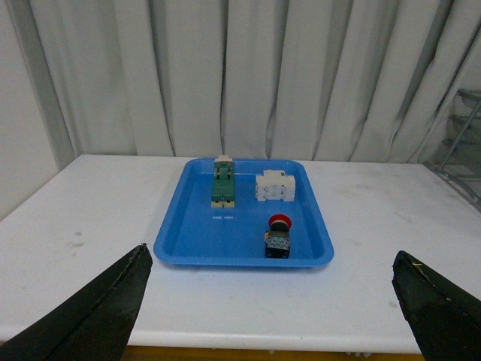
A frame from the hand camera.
How far apart sideways are the gripper tips and the button, and in what direction? Roughly is fine. right: 5 centimetres
quick check: the blue tray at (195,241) left or right of the tool tip left
Give the along-axis distance from the fingertip plane to the button. Roughly is fine. 27 centimetres
Along the approach direction, how far is the blue tray past the fingertips? Roughly is fine. 30 centimetres
